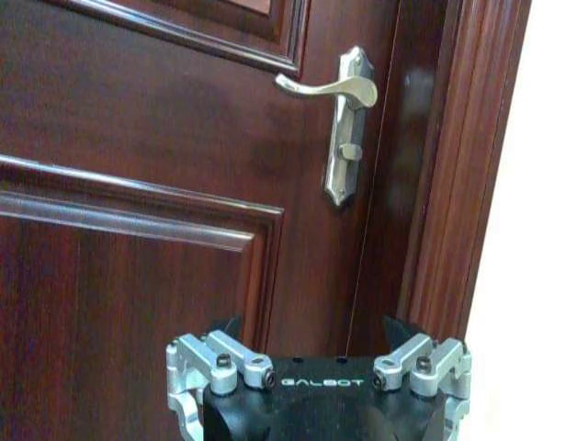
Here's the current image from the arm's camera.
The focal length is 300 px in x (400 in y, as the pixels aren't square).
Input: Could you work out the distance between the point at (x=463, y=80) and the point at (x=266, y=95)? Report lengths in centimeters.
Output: 22.0 cm.
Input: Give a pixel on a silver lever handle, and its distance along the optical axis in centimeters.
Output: (x=355, y=90), 34.2 cm
